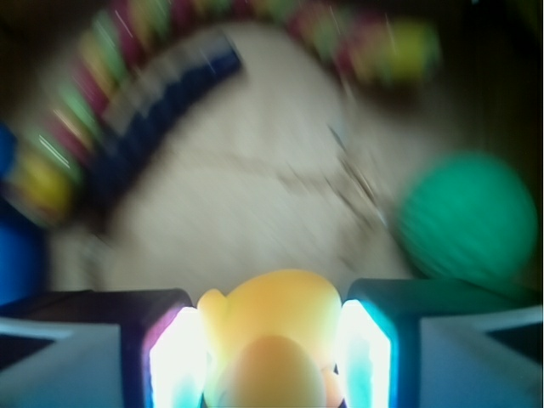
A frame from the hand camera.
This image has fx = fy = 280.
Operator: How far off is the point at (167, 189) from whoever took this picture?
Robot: It's about 6.8 in away.
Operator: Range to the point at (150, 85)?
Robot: Around 6.9 in.
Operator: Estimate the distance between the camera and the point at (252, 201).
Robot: Looks like 6.6 in.
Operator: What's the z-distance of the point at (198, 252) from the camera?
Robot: Looks like 6.6 in.
